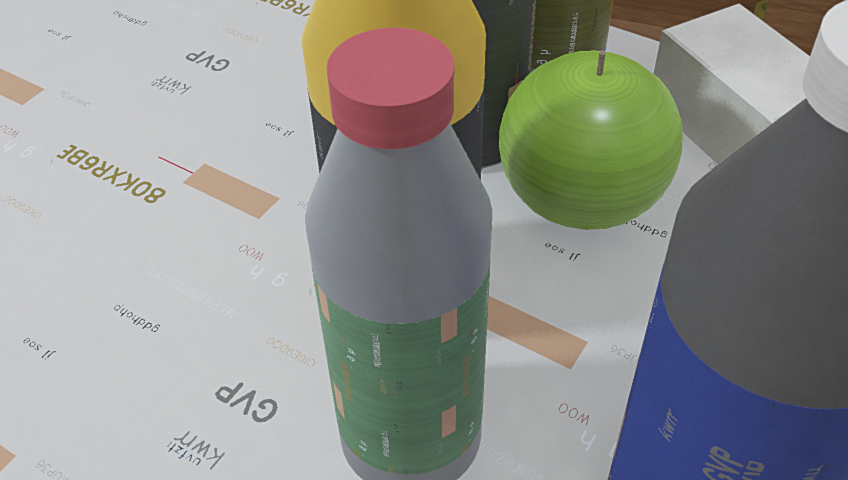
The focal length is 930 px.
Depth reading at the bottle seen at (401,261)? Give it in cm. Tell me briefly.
About 23.6 cm from the camera.
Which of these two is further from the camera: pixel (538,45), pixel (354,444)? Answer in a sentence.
Pixel (538,45), it's more distant.
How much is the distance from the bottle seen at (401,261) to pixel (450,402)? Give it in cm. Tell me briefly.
Around 6.9 cm, point to point.
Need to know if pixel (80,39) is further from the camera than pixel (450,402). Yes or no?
Yes.
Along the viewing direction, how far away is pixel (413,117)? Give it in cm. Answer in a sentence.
The depth is 21.3 cm.
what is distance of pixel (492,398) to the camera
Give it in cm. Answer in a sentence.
It's roughly 34.9 cm from the lens.
